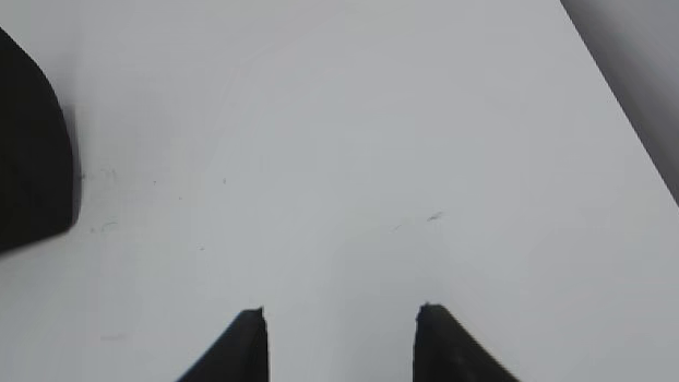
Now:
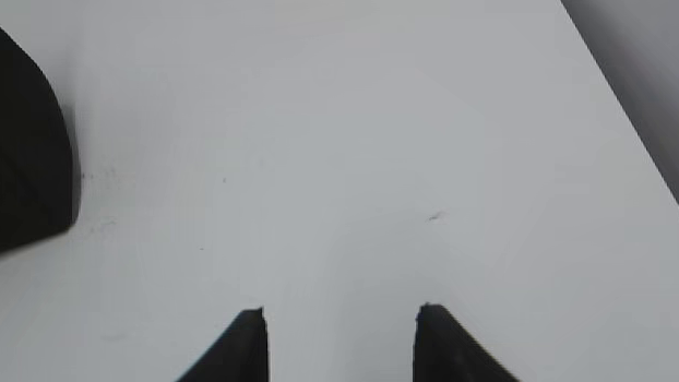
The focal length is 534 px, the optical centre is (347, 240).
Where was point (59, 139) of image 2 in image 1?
[59, 139]
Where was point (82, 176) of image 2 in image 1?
[82, 177]
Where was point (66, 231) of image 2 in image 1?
[66, 232]
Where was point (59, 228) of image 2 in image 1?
[59, 229]
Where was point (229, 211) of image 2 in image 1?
[229, 211]
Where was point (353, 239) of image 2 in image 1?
[353, 240]
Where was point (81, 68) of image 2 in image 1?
[81, 68]
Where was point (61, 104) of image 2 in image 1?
[62, 104]
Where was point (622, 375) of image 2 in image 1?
[621, 375]
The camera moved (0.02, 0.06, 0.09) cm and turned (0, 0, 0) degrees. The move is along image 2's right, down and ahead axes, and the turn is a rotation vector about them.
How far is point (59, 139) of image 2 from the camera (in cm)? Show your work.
Same point in image 1: (59, 139)
Lens distortion: small
Without the rotation = (59, 139) rotated by (0, 0, 0) degrees = (59, 139)
Disparity in x = 59 - 59 = 0 px, too small to triangulate
Depth by eye ≈ 41.0 cm
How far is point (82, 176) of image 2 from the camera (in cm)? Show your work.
Same point in image 1: (82, 177)
Lens distortion: small
Without the rotation = (82, 177) rotated by (0, 0, 0) degrees = (82, 177)
Disparity in y = 177 - 176 = 1 px, too small to triangulate
Depth by eye ≈ 42.1 cm
